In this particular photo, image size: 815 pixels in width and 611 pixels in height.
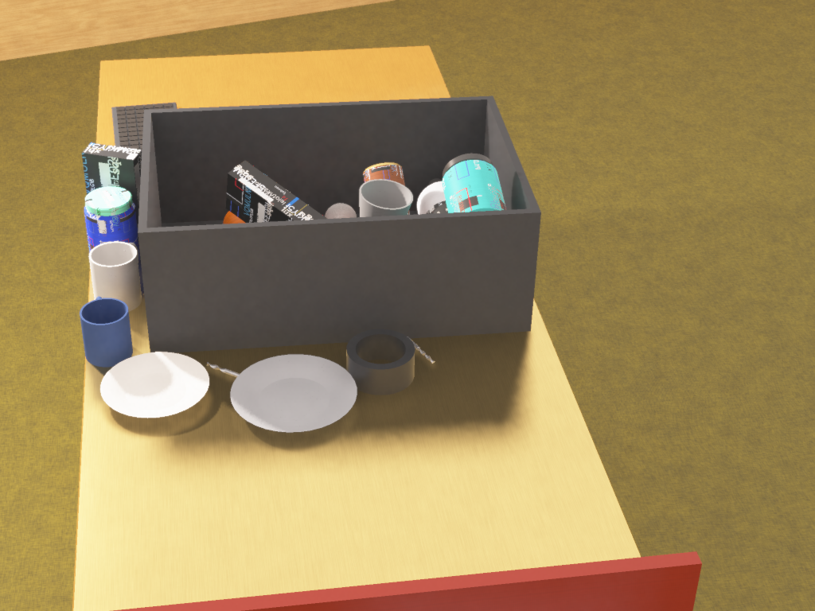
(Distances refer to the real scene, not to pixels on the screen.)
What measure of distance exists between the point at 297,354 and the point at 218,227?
23.4 cm

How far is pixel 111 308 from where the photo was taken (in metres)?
2.147

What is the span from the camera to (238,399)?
6.697 feet

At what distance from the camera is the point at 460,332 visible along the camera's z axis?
220.9 cm

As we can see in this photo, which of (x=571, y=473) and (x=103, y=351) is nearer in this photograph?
(x=571, y=473)

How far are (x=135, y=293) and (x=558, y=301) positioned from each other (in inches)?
72.12

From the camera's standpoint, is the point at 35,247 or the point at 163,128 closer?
the point at 163,128

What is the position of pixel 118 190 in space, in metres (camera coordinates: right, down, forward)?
(-0.480, -0.191, 2.314)

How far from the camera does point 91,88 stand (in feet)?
16.091

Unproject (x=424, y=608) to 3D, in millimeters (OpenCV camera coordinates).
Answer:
(19, 345, 1586)

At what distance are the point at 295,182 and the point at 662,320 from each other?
1631 millimetres

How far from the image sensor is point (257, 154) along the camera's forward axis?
241.9cm

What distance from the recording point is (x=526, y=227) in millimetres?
2115

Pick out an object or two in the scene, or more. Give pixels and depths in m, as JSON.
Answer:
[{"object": "mug", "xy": [116, 272], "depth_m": 2.199}, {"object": "plate", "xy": [294, 393], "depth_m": 2.075}]

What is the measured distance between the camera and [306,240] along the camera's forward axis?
207.6 cm

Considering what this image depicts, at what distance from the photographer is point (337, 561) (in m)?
1.795

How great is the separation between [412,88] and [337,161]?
559mm

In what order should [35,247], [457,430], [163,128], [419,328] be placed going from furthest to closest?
[35,247], [163,128], [419,328], [457,430]
